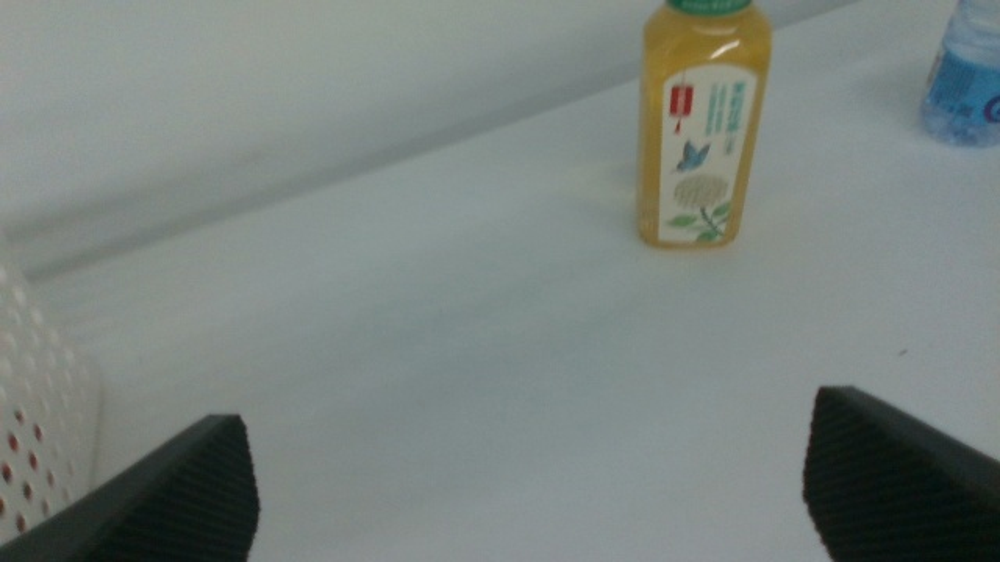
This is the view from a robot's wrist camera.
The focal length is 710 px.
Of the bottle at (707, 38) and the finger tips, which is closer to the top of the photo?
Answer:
the bottle at (707, 38)
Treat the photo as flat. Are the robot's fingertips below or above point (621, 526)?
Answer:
above
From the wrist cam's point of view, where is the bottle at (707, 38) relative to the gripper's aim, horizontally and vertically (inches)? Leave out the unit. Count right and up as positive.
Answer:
3.7, 2.1
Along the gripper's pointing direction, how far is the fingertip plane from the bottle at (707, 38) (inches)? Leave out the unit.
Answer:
9.7
